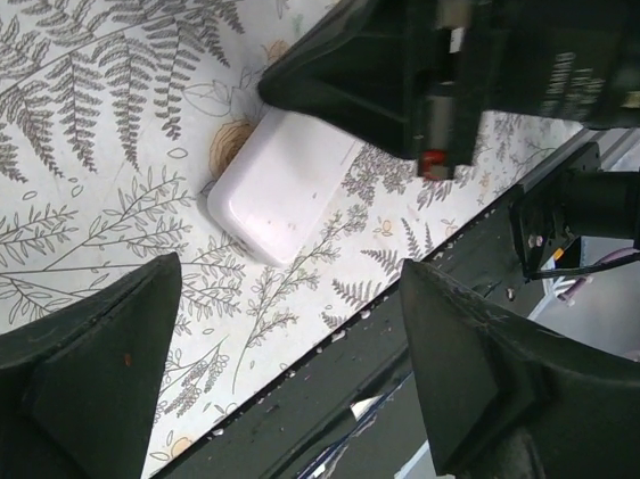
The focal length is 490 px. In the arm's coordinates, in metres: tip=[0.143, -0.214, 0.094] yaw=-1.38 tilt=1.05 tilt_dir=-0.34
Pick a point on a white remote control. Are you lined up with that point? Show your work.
White remote control: pixel (273, 189)
Where the gripper would land if lowered straight down: (162, 249)
Offset right in the picture: about 0.047 m
Offset up in the picture: about 0.026 m
Picture right, in the arm's axes = (cos(yaw), sin(yaw)) = (cos(-1.38), sin(-1.38)) = (0.190, -0.982)
Picture up, in the arm's axes = (-sin(yaw), cos(yaw)) = (0.982, 0.190)
Move = offset right * picture right + offset up * picture up = 0.047 * (0.190, -0.982) + 0.026 * (0.982, 0.190) = (0.034, -0.041) m
New position = tip + move = (0.143, -0.214) + (0.034, -0.041) = (0.177, -0.255) m
Length of the move = sqrt(0.034^2 + (-0.041)^2) = 0.053 m
Lined up (within 0.02 m)? 0.053 >= 0.02, so no
